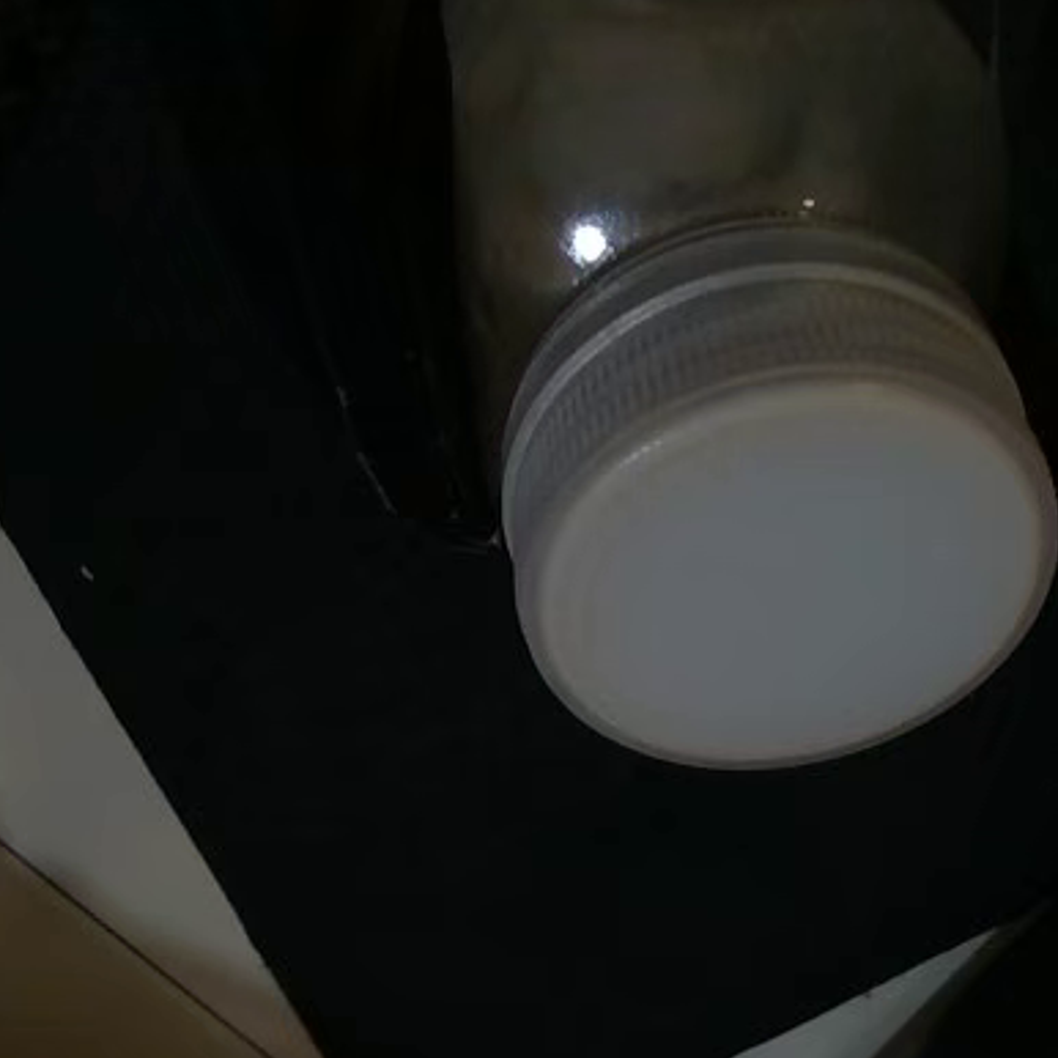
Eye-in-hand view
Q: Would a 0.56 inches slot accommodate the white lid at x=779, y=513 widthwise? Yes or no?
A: no
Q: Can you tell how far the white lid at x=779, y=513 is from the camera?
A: Its depth is about 2.5 inches.
